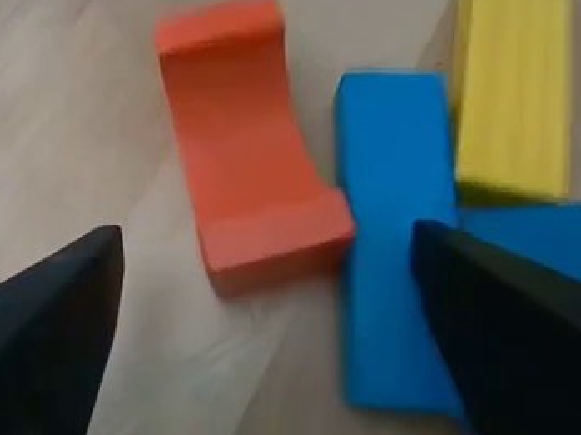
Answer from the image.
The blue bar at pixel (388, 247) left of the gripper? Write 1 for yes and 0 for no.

0

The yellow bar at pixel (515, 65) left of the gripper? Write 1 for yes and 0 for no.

0

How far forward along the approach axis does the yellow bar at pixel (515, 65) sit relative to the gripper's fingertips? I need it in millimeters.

36

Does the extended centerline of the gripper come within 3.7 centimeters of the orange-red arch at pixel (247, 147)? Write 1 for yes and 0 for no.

1

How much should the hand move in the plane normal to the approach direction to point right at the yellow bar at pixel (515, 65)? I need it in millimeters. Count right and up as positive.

(64, 33)

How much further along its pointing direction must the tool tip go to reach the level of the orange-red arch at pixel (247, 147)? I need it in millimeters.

23

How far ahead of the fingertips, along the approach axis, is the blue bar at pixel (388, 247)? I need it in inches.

0.2

